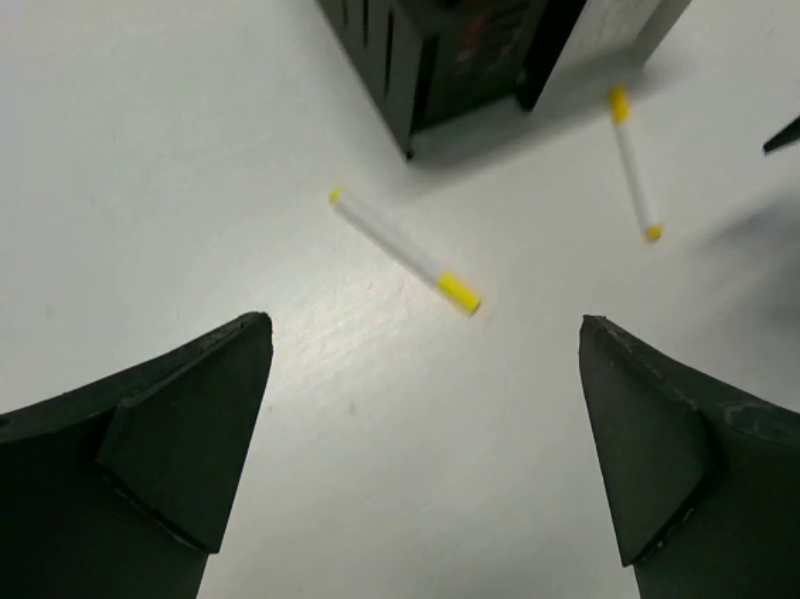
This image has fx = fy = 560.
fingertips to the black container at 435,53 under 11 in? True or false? true
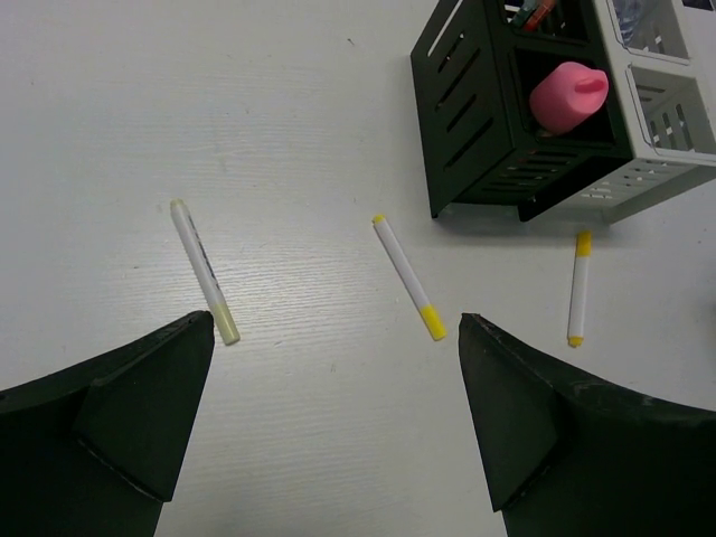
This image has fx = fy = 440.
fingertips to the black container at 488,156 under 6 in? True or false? false
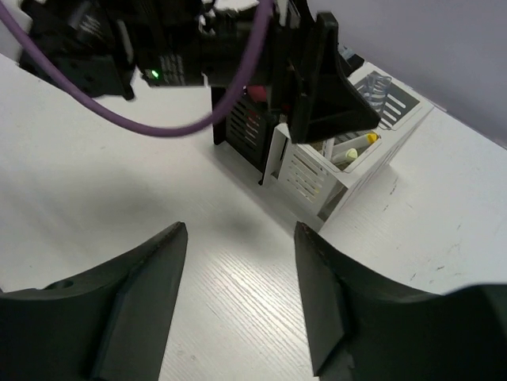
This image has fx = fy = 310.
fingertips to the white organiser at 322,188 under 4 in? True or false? false
